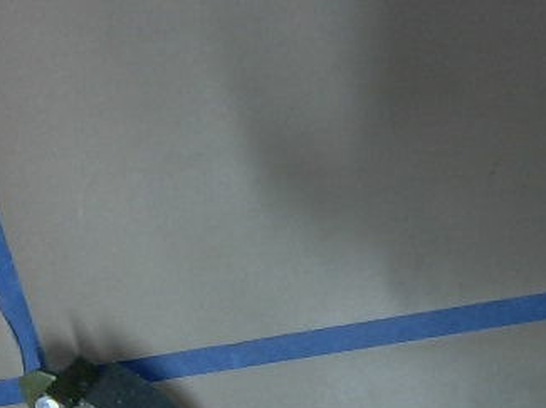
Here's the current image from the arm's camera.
The distance between the lens and the spot at pixel (385, 198) is 0.259 m.
Measured from the camera, the spot at pixel (52, 360) is 0.286 m away.
The vector from the spot at pixel (52, 360) to the spot at pixel (4, 133) has a length of 0.080 m.
The spot at pixel (178, 173) appears at a camera distance of 0.266 m.
